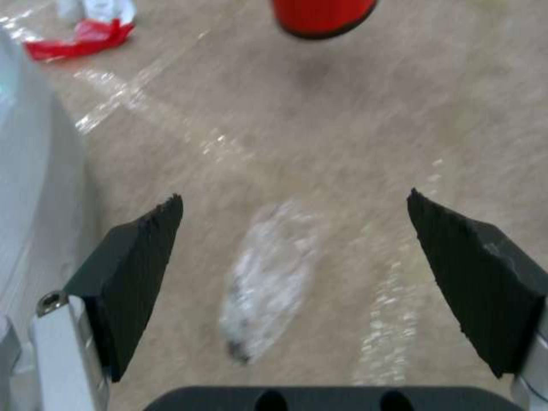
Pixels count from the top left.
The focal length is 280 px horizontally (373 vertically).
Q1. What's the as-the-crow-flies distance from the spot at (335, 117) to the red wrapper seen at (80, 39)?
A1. 23.0 inches

